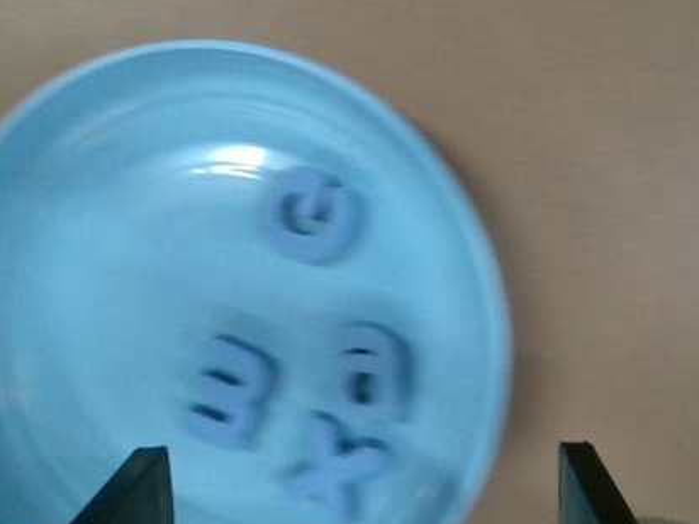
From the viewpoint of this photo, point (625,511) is 11.7 centimeters away.
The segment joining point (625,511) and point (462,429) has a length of 10.1 centimeters.
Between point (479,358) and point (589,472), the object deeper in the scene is point (479,358).
